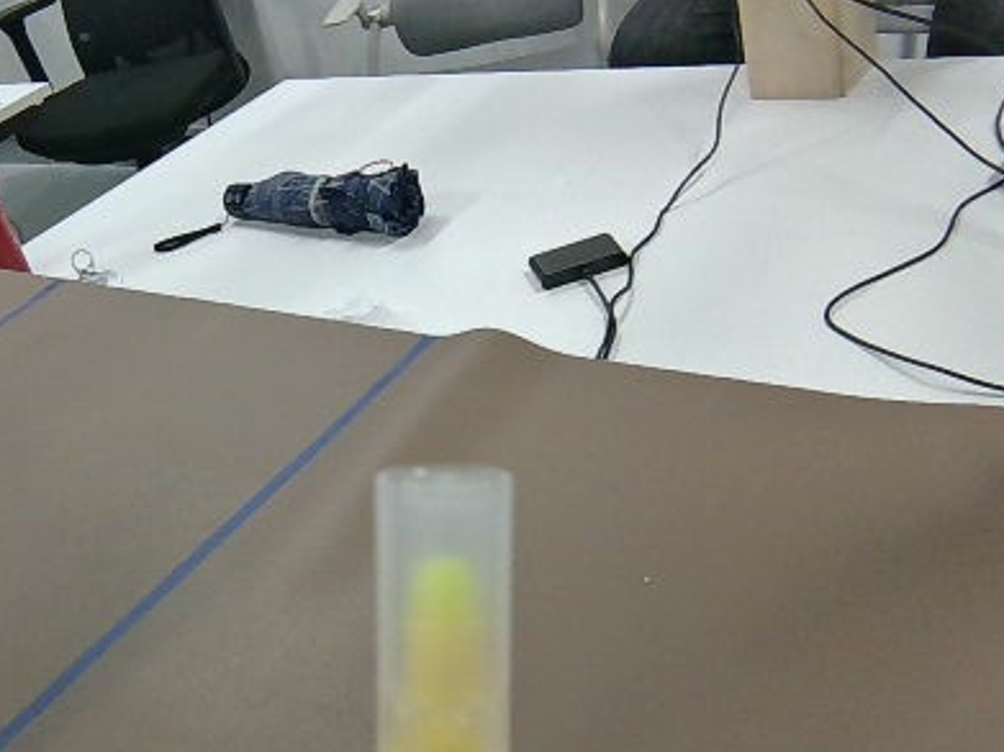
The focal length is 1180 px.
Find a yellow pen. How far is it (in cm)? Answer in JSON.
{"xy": [448, 514], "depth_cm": 13.5}
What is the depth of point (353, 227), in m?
1.176
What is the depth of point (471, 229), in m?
1.122
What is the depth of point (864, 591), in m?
0.485
